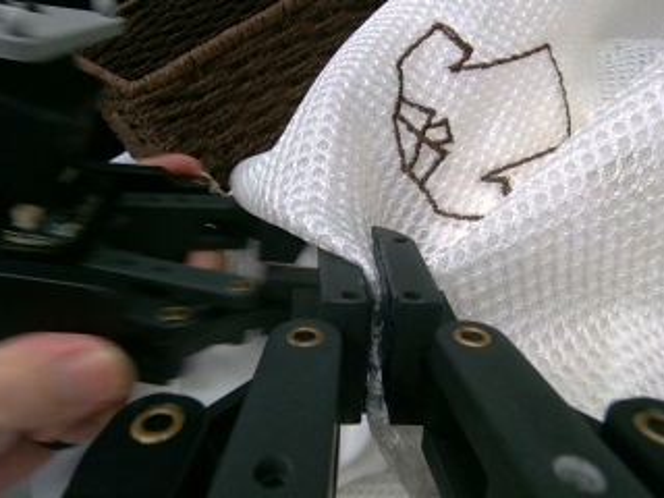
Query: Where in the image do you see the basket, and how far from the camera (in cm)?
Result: (196, 71), 22.4 cm
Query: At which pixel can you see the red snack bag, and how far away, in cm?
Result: There isn't a red snack bag in this view.
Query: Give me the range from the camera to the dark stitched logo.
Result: About 15.0 cm from the camera.
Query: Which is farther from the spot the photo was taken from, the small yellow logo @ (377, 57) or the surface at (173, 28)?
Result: I can't tell, because I don't see any small yellow logo.
